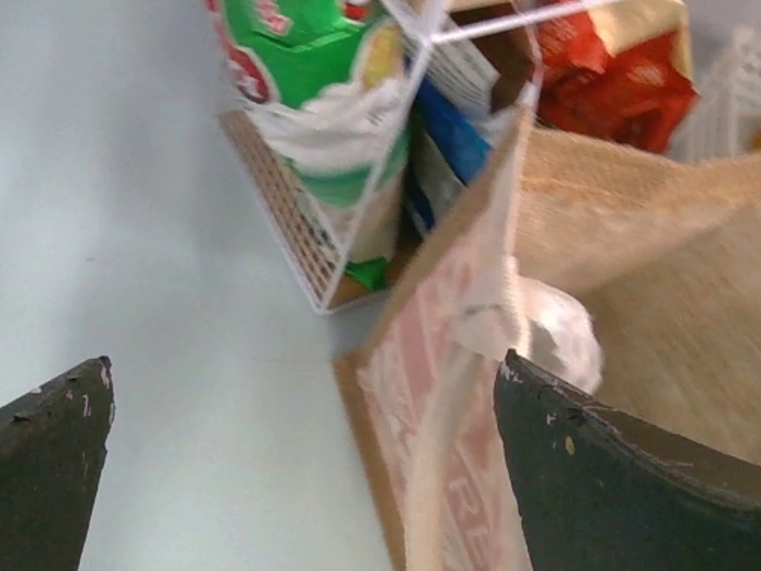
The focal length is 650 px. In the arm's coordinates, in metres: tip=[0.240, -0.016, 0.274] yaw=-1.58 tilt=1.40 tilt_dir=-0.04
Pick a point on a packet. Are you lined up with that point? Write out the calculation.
Packet: at (306, 29)
Where the gripper would land if lowered straight down: (234, 555)
Error right in the picture: about 0.007 m
Error up in the picture: about 0.170 m
Picture right, in the arm's axes = (cos(yaw), sin(yaw)) = (cos(-1.58), sin(-1.58)) = (-0.009, -1.000)
Picture up, in the arm's axes = (-sin(yaw), cos(yaw)) = (1.000, -0.009)
Move = error right * picture right + error up * picture up = 0.007 * (-0.009, -1.000) + 0.170 * (1.000, -0.009) = (0.170, -0.009) m
New position = tip + move = (0.240, -0.016) + (0.170, -0.009) = (0.410, -0.025) m
Distance to move = sqrt(0.170^2 + (-0.009)^2) = 0.170 m
Lined up (within 0.02 m)? 0.170 >= 0.02, so no
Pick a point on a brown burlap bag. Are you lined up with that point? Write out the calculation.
Brown burlap bag: at (754, 283)
Where the gripper would land if lowered straight down: (234, 555)
Error right in the picture: about 0.224 m
Error up in the picture: about 0.094 m
Picture right, in the arm's axes = (cos(yaw), sin(yaw)) = (cos(-1.58), sin(-1.58)) = (-0.009, -1.000)
Picture up, in the arm's axes = (-sin(yaw), cos(yaw)) = (1.000, -0.009)
Move = error right * picture right + error up * picture up = 0.224 * (-0.009, -1.000) + 0.094 * (1.000, -0.009) = (0.092, -0.225) m
New position = tip + move = (0.240, -0.016) + (0.092, -0.225) = (0.332, -0.241) m
Distance to move = sqrt(0.092^2 + (-0.225)^2) = 0.243 m
Lined up (within 0.02 m)? 0.243 >= 0.02, so no
